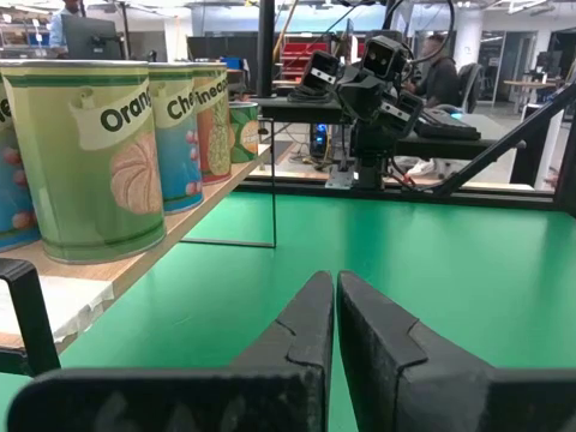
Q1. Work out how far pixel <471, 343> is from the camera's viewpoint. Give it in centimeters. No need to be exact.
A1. Pixel <471, 343> is at a depth of 36 cm.

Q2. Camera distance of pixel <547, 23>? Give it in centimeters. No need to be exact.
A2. Pixel <547, 23> sits 389 cm from the camera.

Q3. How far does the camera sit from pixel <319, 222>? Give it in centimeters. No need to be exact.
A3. Pixel <319, 222> is at a depth of 65 cm.

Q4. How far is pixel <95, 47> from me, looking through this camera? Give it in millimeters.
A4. The distance between the lens and pixel <95, 47> is 3847 mm.

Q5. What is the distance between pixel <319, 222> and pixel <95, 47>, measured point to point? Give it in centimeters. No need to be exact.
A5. Pixel <319, 222> and pixel <95, 47> are 409 cm apart.

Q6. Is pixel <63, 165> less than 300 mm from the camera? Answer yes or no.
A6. yes

